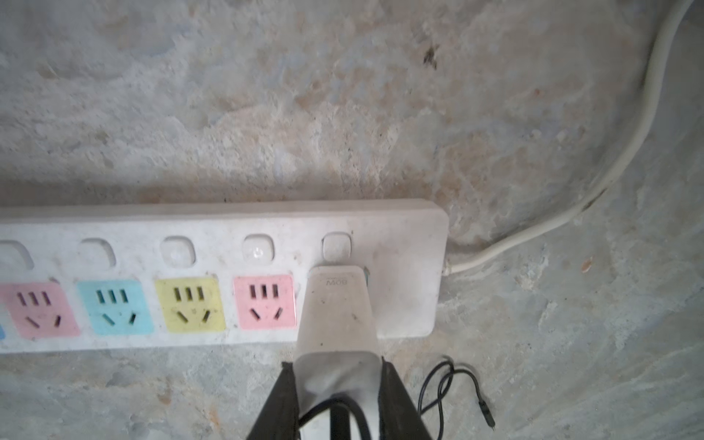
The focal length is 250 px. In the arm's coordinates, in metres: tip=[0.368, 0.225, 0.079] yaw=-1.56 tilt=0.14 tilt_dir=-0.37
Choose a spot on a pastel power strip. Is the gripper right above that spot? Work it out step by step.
Pastel power strip: at (130, 275)
Spot straight below the gripper: (342, 374)
Gap right in the picture ≈ -0.102 m
Gap up in the picture ≈ 0.021 m
Picture right, in the arm's axes = (cos(yaw), sin(yaw)) = (cos(-1.56), sin(-1.56)) = (0.011, -1.000)
Picture up, in the arm's axes = (-sin(yaw), cos(yaw)) = (1.000, 0.011)
Move = gap right · picture right + gap up · picture up = -0.102 · (0.011, -1.000) + 0.021 · (1.000, 0.011) = (0.020, 0.102) m
Goal = tip + move = (0.368, 0.225) + (0.020, 0.102) = (0.388, 0.327) m
Length of the move = √(0.020² + 0.102²) = 0.104 m
Lined up (within 0.02 m)? 0.104 ≥ 0.02, so no
